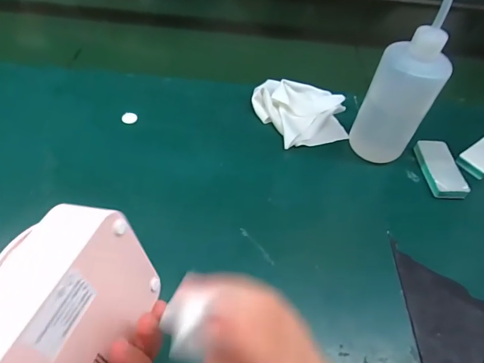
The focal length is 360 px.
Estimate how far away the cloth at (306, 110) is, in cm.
54.0
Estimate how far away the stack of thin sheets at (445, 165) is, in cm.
48.6
